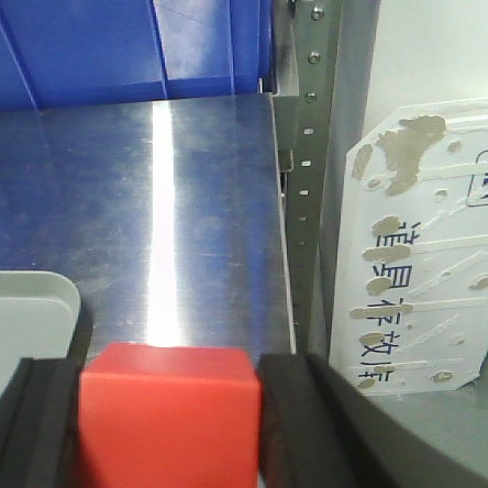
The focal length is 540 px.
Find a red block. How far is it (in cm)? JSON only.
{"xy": [168, 440], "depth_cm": 9.9}
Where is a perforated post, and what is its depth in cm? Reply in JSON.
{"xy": [311, 164], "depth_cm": 72.0}
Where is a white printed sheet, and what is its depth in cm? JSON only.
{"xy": [432, 243], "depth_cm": 86.0}
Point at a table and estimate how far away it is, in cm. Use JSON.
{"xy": [147, 188], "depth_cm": 42.8}
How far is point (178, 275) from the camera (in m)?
0.358
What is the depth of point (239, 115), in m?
0.481
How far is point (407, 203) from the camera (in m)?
0.811
